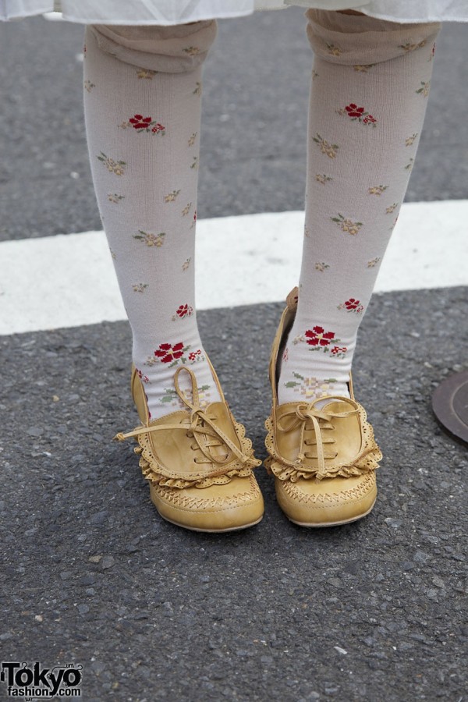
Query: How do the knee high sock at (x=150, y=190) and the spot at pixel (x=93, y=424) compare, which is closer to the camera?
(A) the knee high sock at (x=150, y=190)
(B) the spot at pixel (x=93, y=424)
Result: A
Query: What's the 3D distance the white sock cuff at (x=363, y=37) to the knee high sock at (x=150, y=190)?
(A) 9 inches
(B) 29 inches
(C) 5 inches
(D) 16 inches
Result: A
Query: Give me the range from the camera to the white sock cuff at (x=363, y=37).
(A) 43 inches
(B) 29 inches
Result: A
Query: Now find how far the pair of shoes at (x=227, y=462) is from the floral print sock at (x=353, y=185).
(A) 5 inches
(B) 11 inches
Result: B
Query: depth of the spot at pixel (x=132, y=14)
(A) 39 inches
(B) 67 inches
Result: A
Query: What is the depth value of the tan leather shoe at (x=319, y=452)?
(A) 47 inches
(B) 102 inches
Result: A
